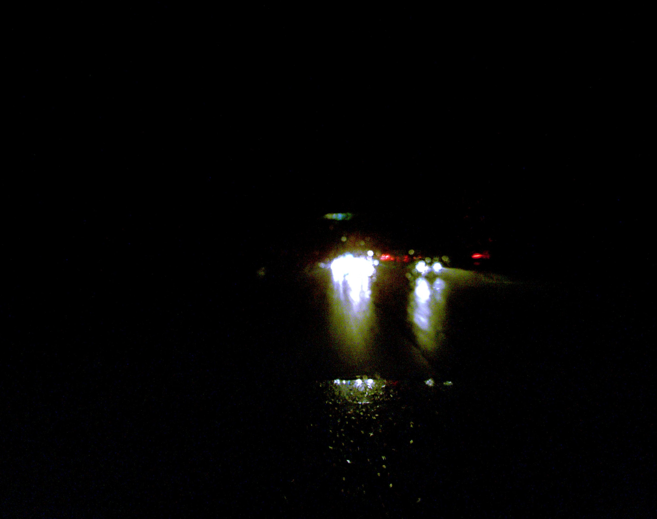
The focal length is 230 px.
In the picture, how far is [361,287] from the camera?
13130 millimetres

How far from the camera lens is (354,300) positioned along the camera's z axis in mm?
9353

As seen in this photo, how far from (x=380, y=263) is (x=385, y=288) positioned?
151 feet

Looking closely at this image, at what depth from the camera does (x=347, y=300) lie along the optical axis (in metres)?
9.41

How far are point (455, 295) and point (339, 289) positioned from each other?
5.79 meters

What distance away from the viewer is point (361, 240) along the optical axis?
285cm

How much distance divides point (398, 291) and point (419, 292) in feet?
3.14

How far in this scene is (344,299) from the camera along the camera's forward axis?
31.5ft

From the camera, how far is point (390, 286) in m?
13.5

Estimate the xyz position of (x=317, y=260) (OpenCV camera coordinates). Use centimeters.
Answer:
(-300, -50, 5790)

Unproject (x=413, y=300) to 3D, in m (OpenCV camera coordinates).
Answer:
(3.22, 1.46, 8.87)

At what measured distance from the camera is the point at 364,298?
961cm

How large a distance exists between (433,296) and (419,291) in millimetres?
1598

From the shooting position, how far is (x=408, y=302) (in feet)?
27.9

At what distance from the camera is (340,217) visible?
20.5 meters

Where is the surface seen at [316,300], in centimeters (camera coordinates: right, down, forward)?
(-54, 157, 935)
